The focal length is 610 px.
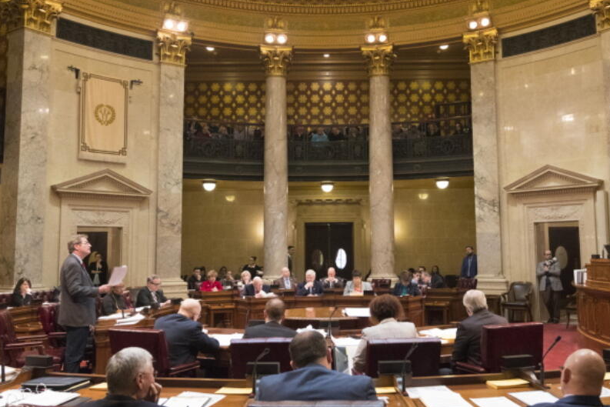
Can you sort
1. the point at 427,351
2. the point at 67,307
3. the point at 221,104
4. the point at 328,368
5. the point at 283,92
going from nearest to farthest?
the point at 328,368 < the point at 427,351 < the point at 67,307 < the point at 283,92 < the point at 221,104

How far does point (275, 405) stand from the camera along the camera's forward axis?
8.57 ft

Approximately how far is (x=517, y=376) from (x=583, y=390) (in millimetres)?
1589

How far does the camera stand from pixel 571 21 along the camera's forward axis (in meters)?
13.7

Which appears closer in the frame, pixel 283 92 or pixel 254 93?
pixel 283 92

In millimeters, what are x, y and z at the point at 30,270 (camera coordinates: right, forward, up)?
(-5462, 12394, -1328)

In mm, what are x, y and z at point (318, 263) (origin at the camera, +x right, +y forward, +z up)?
(433, 19539, -1919)

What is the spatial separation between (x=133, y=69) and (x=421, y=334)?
10.8m

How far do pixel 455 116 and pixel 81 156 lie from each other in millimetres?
9452

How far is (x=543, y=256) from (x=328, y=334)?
9.89 m

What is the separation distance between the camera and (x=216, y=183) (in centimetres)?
1904

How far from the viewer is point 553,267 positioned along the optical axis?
43.9ft

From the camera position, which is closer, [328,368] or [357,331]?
[328,368]

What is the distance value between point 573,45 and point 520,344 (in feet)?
34.7

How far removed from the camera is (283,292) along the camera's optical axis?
42.3ft

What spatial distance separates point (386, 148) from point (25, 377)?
40.7 feet

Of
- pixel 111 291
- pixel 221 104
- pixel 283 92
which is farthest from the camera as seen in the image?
pixel 221 104

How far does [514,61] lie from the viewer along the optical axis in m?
14.7

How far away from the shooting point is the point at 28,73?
12810mm

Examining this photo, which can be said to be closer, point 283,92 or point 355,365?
point 355,365

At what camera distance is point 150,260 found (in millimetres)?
14618

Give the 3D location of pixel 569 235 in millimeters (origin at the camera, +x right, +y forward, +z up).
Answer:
(6819, 15403, -812)

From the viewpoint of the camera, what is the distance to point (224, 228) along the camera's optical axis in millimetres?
19667
